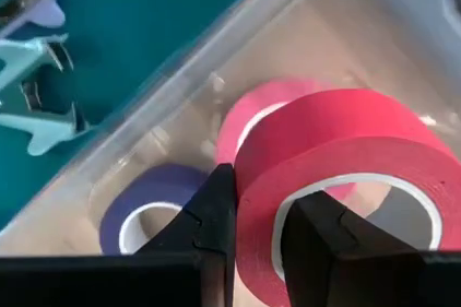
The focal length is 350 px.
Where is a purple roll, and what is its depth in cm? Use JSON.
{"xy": [165, 187], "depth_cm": 15.7}
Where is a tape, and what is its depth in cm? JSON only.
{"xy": [342, 138], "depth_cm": 7.5}
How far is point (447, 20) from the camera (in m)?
0.142
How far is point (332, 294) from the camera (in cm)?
6.0
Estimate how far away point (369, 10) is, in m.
0.159
